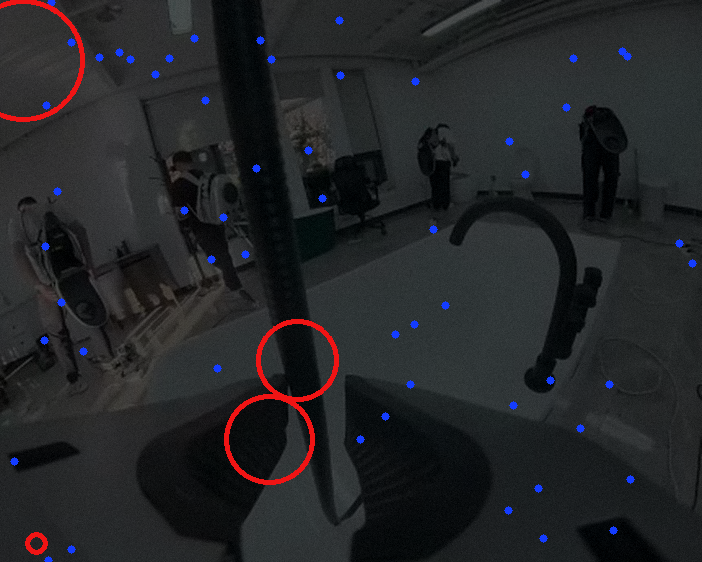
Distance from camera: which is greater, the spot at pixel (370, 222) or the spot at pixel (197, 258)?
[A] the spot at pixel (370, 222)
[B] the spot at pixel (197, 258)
[A] the spot at pixel (370, 222)
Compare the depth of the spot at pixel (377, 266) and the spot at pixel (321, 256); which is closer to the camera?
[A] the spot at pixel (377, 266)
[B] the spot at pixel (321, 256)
[A] the spot at pixel (377, 266)
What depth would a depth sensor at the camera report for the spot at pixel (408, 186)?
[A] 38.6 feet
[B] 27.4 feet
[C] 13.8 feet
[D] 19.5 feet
[C] 13.8 feet
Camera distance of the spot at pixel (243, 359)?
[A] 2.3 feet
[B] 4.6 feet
[A] 2.3 feet
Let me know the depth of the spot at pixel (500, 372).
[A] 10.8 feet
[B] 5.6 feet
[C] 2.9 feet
[C] 2.9 feet
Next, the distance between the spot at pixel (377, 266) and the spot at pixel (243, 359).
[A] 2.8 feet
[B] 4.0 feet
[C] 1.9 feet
[C] 1.9 feet
